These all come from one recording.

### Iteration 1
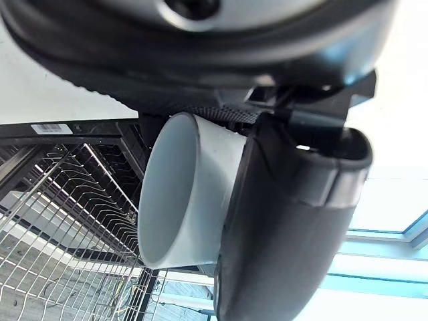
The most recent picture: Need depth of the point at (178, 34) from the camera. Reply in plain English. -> That's 4.6 cm.
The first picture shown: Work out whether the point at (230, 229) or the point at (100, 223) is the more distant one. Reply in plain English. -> Farther: the point at (100, 223)

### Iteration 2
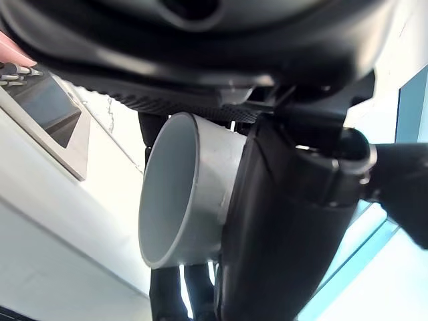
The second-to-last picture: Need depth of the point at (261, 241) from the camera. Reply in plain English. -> I'd estimate 6.1 cm.
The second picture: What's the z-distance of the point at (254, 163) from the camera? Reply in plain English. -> 6.0 cm, roughly.
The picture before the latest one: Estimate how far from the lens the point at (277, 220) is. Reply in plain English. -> 5.7 cm, roughly.
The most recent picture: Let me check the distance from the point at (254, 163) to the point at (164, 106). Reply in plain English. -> That's roughly 5.7 cm.
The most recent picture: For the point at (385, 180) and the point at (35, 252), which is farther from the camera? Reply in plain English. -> I think the point at (35, 252).
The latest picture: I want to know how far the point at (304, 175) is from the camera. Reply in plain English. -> Close to 5.0 cm.
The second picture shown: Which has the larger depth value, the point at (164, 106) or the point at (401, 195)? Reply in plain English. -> The point at (164, 106) sits farther back.
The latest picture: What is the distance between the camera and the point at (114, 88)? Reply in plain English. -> The depth is 6.2 cm.
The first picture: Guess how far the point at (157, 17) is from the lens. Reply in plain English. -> 4.2 cm, roughly.
